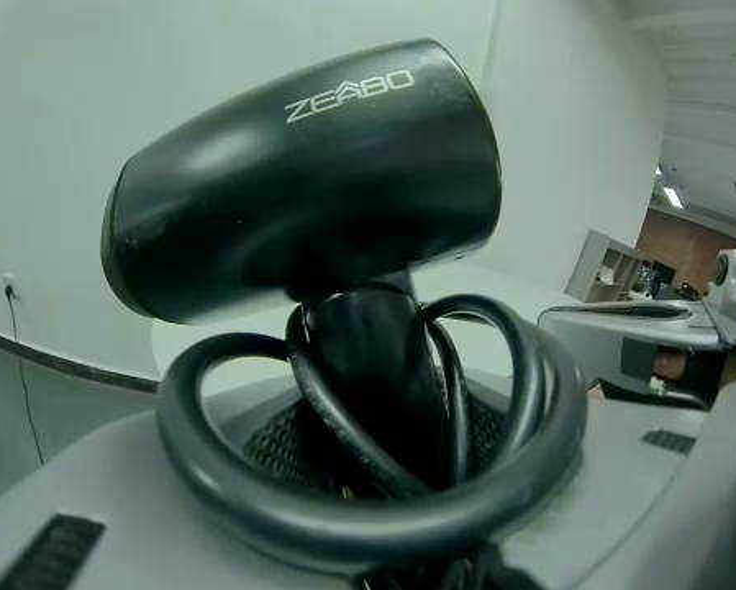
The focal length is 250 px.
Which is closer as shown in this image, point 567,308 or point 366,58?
point 366,58

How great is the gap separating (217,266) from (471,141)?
0.090 meters

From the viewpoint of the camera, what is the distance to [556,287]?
118.8cm

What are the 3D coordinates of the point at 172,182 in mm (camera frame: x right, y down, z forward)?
(-66, -34, 66)

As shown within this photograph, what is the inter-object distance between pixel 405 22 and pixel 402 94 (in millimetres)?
831

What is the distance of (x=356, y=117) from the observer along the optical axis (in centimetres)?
5.7

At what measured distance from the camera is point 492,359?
38.1 cm

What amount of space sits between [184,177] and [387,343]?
9.0cm

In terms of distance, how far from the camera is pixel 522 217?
35.00 inches

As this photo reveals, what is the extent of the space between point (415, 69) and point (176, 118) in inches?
30.19

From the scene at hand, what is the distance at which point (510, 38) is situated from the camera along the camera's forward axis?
0.507 metres

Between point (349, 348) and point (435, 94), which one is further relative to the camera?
point (349, 348)

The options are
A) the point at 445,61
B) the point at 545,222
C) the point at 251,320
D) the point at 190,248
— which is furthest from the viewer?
the point at 545,222

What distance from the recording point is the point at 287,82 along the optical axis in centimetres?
6.1

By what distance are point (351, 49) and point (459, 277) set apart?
734 mm

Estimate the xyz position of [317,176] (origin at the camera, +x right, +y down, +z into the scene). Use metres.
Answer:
(-0.015, -0.033, 0.064)

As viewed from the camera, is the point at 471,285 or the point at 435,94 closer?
the point at 435,94

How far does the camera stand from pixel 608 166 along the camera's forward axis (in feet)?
2.976

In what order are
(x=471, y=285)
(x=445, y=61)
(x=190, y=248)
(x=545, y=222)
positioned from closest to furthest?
1. (x=445, y=61)
2. (x=190, y=248)
3. (x=471, y=285)
4. (x=545, y=222)

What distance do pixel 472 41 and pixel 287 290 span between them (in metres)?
0.981

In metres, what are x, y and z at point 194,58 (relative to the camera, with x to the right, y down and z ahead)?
(-0.476, -0.581, 0.393)

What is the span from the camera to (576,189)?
908 millimetres

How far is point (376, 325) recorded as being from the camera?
0.091m
